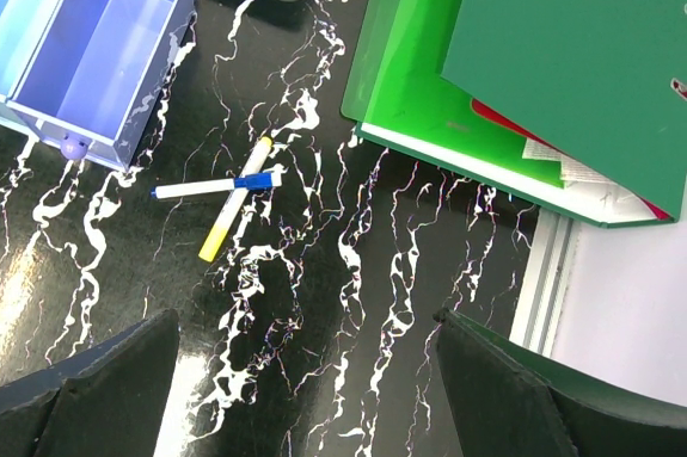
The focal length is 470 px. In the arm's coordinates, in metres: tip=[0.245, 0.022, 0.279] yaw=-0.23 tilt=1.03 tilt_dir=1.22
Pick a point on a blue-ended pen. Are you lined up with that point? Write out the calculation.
Blue-ended pen: at (261, 181)
Going straight down, the gripper lands at: (248, 325)
Gap right in the picture ≈ 0.009 m
Gap up in the picture ≈ 0.121 m
Picture right, in the arm's axes = (cos(yaw), sin(yaw)) = (cos(-0.23), sin(-0.23)) = (0.974, -0.228)
Picture up, in the arm's axes = (-sin(yaw), cos(yaw)) = (0.228, 0.974)
Move = gap right × picture right + gap up × picture up = 0.009 × (0.974, -0.228) + 0.121 × (0.228, 0.974) = (0.036, 0.116) m
New position = tip + move = (0.245, 0.022) + (0.036, 0.116) = (0.281, 0.138) m
Length of the move = √(0.036² + 0.116²) = 0.121 m
Lined up (within 0.02 m)? 0.121 ≥ 0.02, so no
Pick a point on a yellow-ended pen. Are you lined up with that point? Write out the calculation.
Yellow-ended pen: at (263, 147)
Going straight down, the gripper lands at: (248, 325)
Gap right in the picture ≈ 0.012 m
Gap up in the picture ≈ 0.160 m
Picture right, in the arm's axes = (cos(yaw), sin(yaw)) = (cos(-0.23), sin(-0.23)) = (0.974, -0.228)
Picture up, in the arm's axes = (-sin(yaw), cos(yaw)) = (0.228, 0.974)
Move = gap right × picture right + gap up × picture up = 0.012 × (0.974, -0.228) + 0.160 × (0.228, 0.974) = (0.048, 0.153) m
New position = tip + move = (0.245, 0.022) + (0.048, 0.153) = (0.293, 0.175) m
Length of the move = √(0.048² + 0.153²) = 0.160 m
Lined up (within 0.02 m)? 0.160 ≥ 0.02, so no
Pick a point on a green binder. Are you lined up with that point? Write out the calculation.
Green binder: at (402, 102)
Going straight down, the gripper lands at: (248, 325)
Gap right in the picture ≈ 0.146 m
Gap up in the picture ≈ 0.214 m
Picture right, in the arm's axes = (cos(yaw), sin(yaw)) = (cos(-0.23), sin(-0.23)) = (0.974, -0.228)
Picture up, in the arm's axes = (-sin(yaw), cos(yaw)) = (0.228, 0.974)
Move = gap right × picture right + gap up × picture up = 0.146 × (0.974, -0.228) + 0.214 × (0.228, 0.974) = (0.191, 0.175) m
New position = tip + move = (0.245, 0.022) + (0.191, 0.175) = (0.436, 0.197) m
Length of the move = √(0.191² + 0.175²) = 0.259 m
Lined up (within 0.02 m)? 0.259 ≥ 0.02, so no
